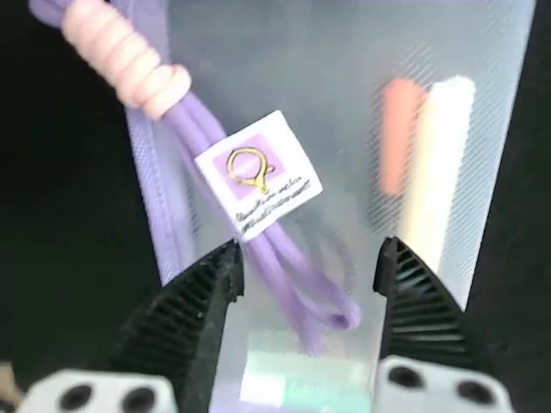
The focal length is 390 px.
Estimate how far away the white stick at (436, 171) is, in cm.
16.4
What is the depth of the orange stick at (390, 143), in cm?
15.5
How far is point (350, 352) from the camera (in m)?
0.208
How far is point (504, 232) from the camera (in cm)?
17.7
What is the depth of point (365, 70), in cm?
14.7
